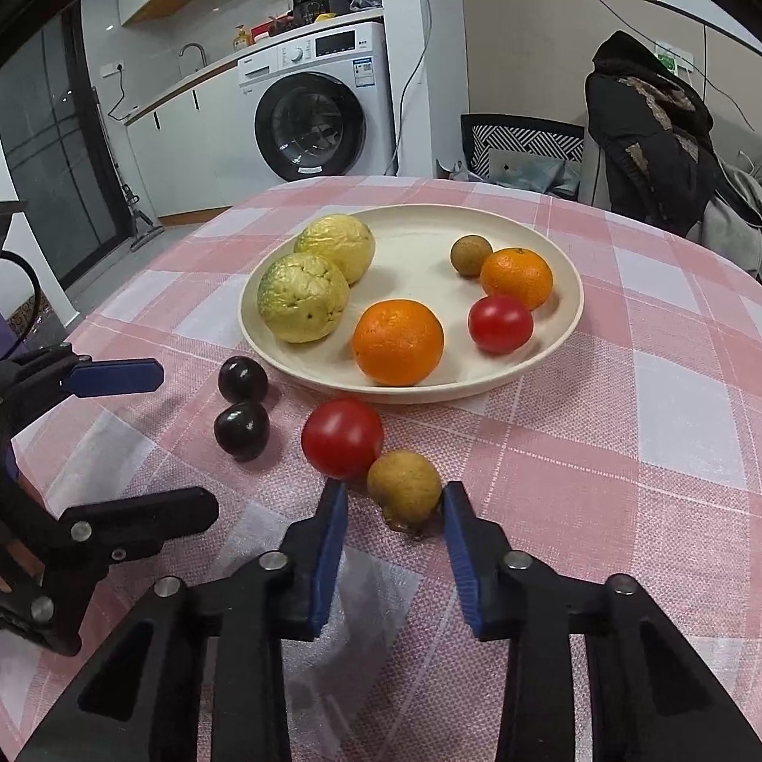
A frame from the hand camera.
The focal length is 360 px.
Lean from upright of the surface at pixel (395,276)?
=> roughly 88°
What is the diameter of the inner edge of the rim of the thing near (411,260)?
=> roughly 18.5 centimetres
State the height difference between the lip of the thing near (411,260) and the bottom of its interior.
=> roughly 2.4 centimetres
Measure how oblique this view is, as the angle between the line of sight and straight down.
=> roughly 43°
